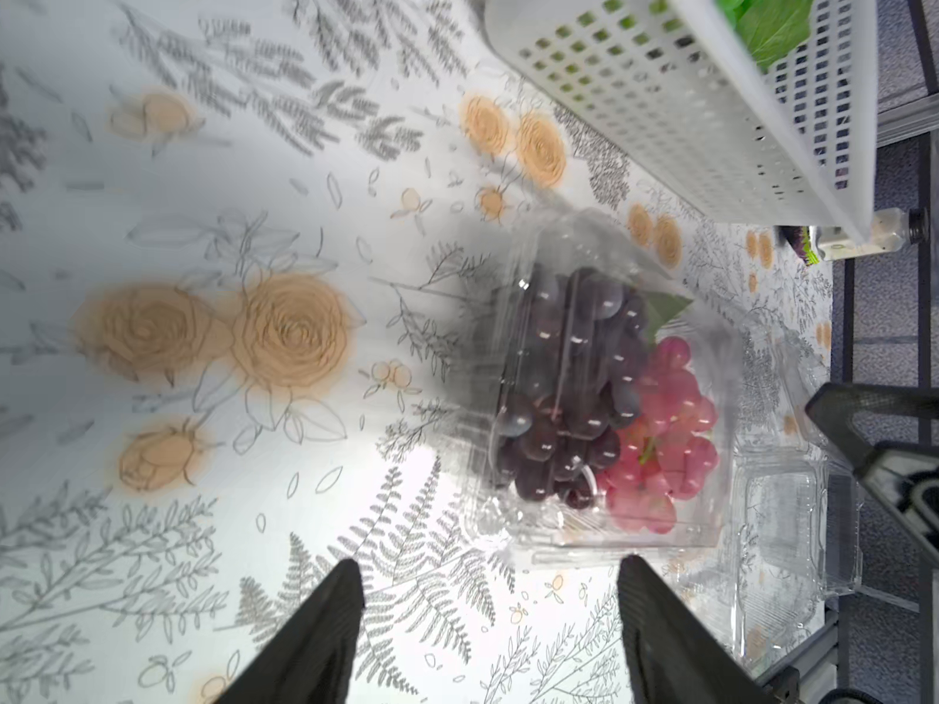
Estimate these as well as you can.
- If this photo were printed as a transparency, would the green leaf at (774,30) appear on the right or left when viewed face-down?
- Left.
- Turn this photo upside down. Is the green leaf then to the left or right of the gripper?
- Left.
